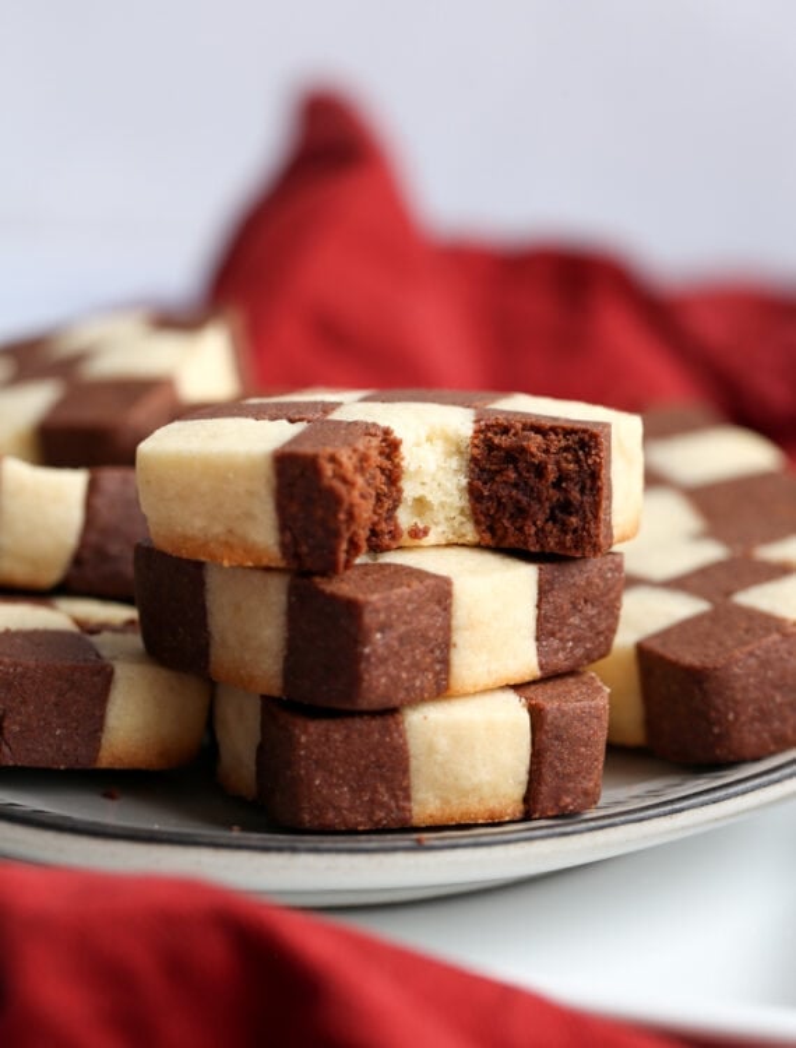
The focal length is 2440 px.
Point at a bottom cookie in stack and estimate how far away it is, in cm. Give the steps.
Pixel: (418, 756)
Opposite edges: (219, 765), (602, 751)
Size in pixels = sqrt((602 - 219)^2 + (765 - 751)^2) = 383 px
Actual size: about 4.5 cm
Depth = focal length * actual size / size in pixels = 2440 * 4.5 / 383 = 28.7 cm
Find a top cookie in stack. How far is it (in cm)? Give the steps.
Pixel: (388, 478)
Opposite edges: (141, 486), (640, 470)
Size in pixels = sqrt((640 - 141)^2 + (486 - 470)^2) = 499 px
Actual size: about 5.9 cm
Depth = focal length * actual size / size in pixels = 2440 * 5.9 / 499 = 28.8 cm
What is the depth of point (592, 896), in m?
0.29
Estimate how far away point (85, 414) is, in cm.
34.2
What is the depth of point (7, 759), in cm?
29.5
